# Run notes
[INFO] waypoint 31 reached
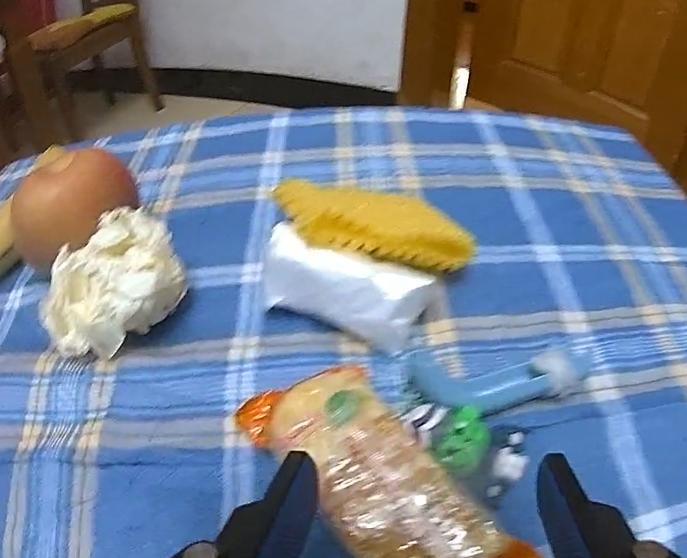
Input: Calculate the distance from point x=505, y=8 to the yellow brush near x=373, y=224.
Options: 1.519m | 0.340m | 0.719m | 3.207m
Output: 1.519m
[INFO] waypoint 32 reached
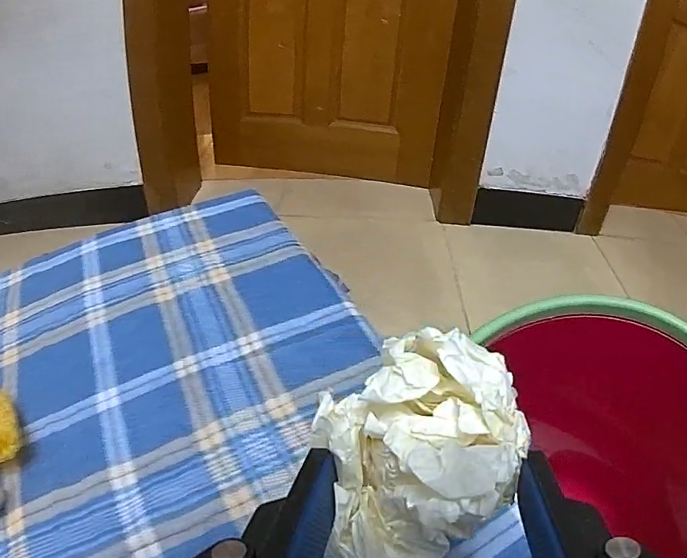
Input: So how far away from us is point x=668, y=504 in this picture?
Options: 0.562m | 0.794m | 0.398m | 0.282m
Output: 0.282m
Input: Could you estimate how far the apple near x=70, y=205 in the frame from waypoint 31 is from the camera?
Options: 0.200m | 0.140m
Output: 0.200m
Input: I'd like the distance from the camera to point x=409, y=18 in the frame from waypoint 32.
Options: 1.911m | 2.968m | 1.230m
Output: 1.230m
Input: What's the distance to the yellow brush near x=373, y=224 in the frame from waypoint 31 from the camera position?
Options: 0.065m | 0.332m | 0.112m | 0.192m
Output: 0.192m
